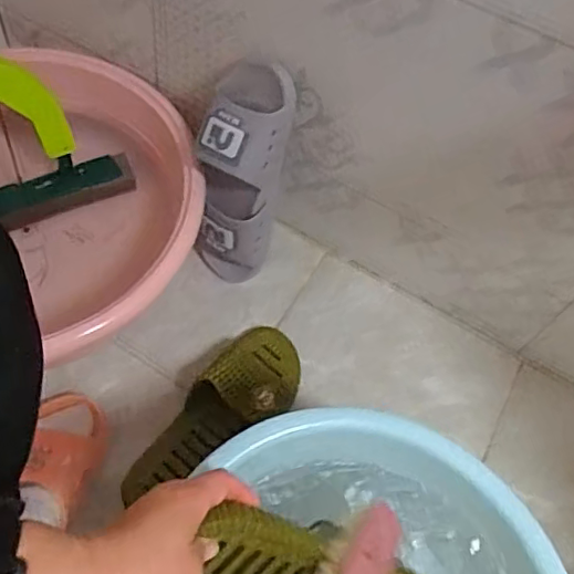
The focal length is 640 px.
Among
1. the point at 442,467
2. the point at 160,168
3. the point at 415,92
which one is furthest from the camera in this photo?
the point at 160,168

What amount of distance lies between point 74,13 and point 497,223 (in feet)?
2.11

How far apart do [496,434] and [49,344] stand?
1.843 ft

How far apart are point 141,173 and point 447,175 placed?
0.44 m

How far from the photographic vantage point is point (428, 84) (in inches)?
25.23

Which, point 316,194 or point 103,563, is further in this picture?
point 316,194

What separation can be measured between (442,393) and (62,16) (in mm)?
755

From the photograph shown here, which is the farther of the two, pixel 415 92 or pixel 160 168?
pixel 160 168

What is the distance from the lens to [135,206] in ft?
2.88

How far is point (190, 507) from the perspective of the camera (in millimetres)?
424

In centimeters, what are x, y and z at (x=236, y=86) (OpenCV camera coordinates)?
(-6.1, -23.9, 72.7)

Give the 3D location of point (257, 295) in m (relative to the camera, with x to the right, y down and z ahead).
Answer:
(-0.044, 0.008, 0.903)

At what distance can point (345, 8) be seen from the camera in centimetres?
61.4

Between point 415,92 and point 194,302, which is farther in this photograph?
point 194,302

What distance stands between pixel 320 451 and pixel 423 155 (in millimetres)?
347

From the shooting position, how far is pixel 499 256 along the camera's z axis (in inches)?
30.71

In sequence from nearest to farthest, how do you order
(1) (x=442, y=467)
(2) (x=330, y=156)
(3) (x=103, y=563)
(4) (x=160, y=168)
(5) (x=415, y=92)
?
(3) (x=103, y=563) → (1) (x=442, y=467) → (5) (x=415, y=92) → (2) (x=330, y=156) → (4) (x=160, y=168)

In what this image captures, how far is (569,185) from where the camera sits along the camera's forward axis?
650mm

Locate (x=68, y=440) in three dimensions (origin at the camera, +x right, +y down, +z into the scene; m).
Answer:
(-0.246, 0.167, 0.719)

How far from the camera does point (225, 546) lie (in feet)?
1.56

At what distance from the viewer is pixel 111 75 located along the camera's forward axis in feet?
2.79

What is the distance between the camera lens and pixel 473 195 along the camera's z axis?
725 millimetres

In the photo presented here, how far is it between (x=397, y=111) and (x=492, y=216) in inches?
6.48
